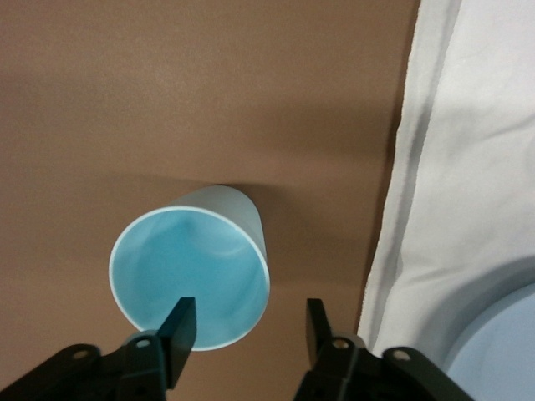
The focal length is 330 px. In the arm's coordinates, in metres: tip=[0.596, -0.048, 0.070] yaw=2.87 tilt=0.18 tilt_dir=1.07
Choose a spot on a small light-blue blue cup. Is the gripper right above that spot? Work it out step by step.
Small light-blue blue cup: pixel (197, 246)
Going straight down, the gripper lands at: (249, 326)
Gap right in the picture: about -0.044 m
Gap up in the picture: about 0.014 m
Picture right, in the arm's axes = (cos(yaw), sin(yaw)) = (cos(2.87), sin(2.87)) = (-0.963, 0.268)
Picture up, in the arm's axes = (-sin(yaw), cos(yaw)) = (-0.268, -0.963)
Move = gap right * picture right + gap up * picture up = -0.044 * (-0.963, 0.268) + 0.014 * (-0.268, -0.963) = (0.039, -0.025) m
New position = tip + move = (0.596, -0.048) + (0.039, -0.025) = (0.635, -0.073) m
Distance to move = sqrt(0.039^2 + (-0.025)^2) = 0.046 m
Lined up (within 0.02 m)? 0.046 >= 0.02, so no
